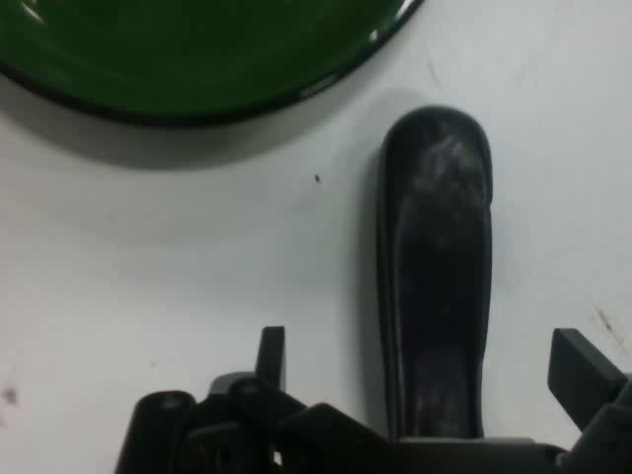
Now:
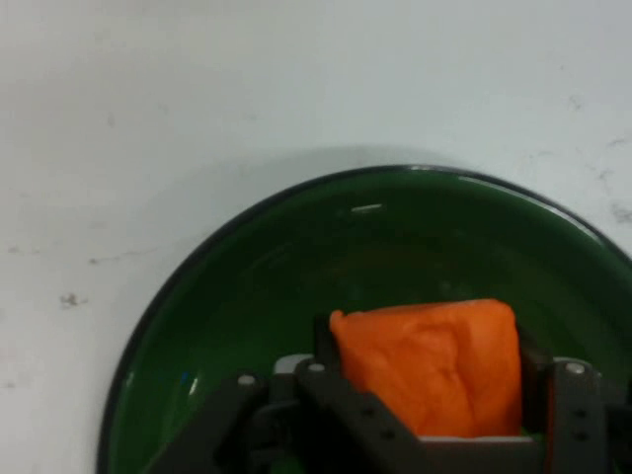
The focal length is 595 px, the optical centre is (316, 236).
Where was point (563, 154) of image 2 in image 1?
out of view
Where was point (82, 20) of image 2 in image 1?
out of view
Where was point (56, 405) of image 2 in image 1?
out of view
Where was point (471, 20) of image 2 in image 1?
out of view
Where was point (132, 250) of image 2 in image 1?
out of view
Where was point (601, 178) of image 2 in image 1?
out of view
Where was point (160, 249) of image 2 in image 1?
out of view
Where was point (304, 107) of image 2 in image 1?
out of view
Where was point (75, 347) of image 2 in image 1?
out of view
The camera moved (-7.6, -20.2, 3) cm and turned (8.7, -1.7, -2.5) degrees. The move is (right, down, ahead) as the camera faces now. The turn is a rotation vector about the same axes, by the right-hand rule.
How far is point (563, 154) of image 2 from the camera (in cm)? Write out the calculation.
In image 1: out of view, so can't triangulate
Depth by eye ≈ 27.4 cm
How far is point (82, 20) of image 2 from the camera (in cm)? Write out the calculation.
In image 1: out of view, so can't triangulate
Depth by eye ≈ 28.7 cm
